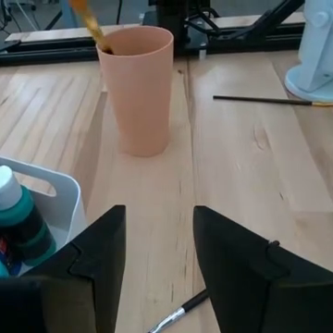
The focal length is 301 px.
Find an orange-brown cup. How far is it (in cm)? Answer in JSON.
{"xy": [136, 88], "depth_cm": 29.0}
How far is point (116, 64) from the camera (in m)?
0.276
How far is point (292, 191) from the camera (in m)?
0.304
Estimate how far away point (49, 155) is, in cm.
38.6
